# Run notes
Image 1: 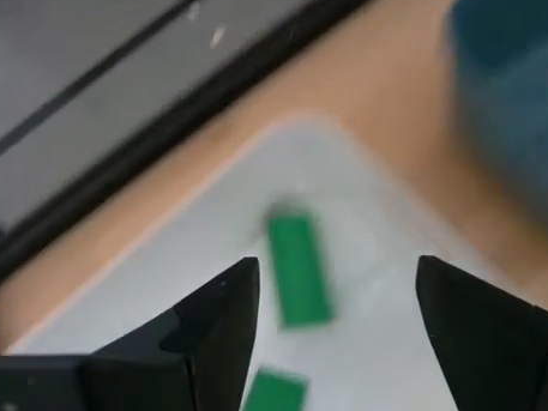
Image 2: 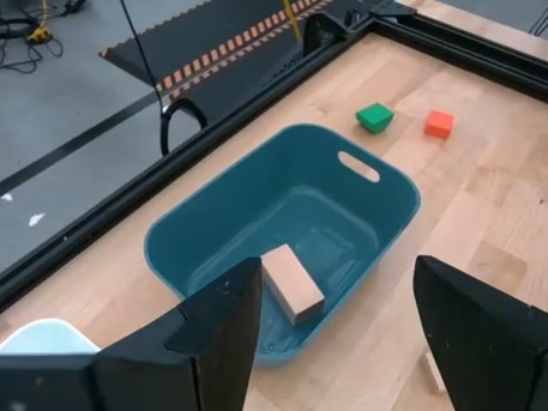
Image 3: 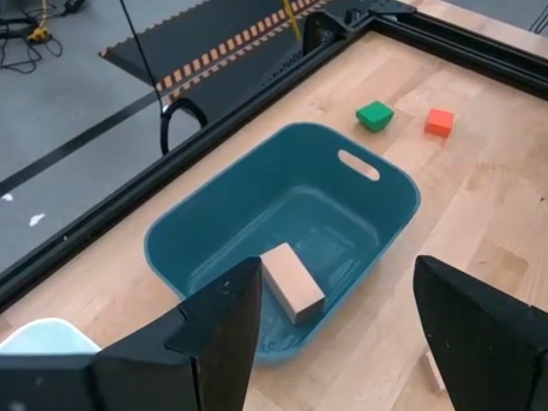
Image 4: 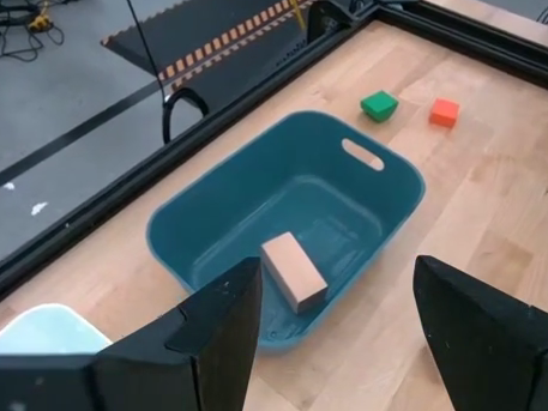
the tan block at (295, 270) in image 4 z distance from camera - 32.4 centimeters
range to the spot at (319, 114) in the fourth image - 36.8 centimeters
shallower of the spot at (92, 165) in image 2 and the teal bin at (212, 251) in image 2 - The teal bin at (212, 251) in image 2
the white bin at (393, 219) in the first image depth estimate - 22.6 centimeters
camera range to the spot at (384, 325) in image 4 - 32.4 centimeters
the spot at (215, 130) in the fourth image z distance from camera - 45.7 centimeters
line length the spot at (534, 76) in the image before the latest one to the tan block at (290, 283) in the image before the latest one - 49.0 centimeters
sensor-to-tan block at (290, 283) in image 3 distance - 32.4 centimeters
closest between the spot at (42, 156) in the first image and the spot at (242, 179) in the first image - The spot at (242, 179) in the first image
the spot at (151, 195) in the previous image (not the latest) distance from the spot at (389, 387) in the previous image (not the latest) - 29.5 centimeters
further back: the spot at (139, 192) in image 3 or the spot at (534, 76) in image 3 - The spot at (534, 76) in image 3
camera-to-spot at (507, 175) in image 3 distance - 43.8 centimeters
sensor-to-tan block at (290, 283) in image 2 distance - 32.5 centimeters
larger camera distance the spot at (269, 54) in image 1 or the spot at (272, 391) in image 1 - The spot at (269, 54) in image 1
